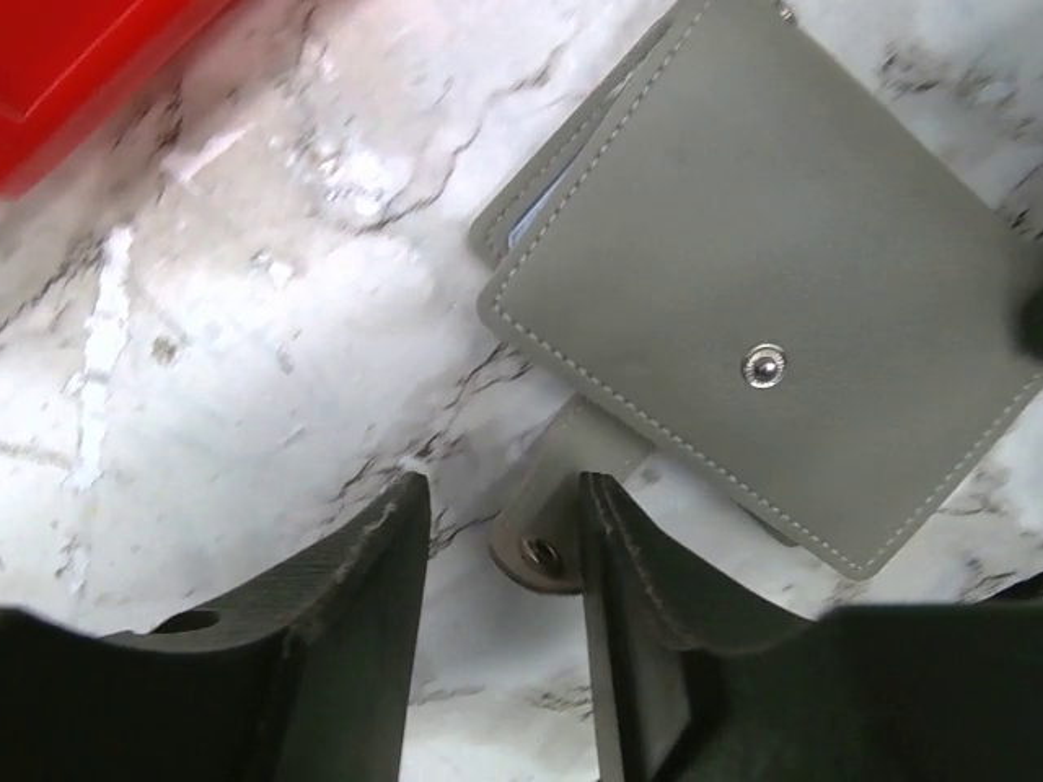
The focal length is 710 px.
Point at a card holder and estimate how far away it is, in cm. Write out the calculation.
Location: (761, 281)
Edges: (575, 116), (968, 468)
Size in the image = √((968 − 575)² + (468 − 116)²) = 528 px
True size ≈ 10.8 cm
Depth = focal length × true size / size in the image = 710 × 10.8 / 528 = 14.5 cm
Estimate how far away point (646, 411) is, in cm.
13.8
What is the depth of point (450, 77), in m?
0.139
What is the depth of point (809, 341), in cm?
13.6
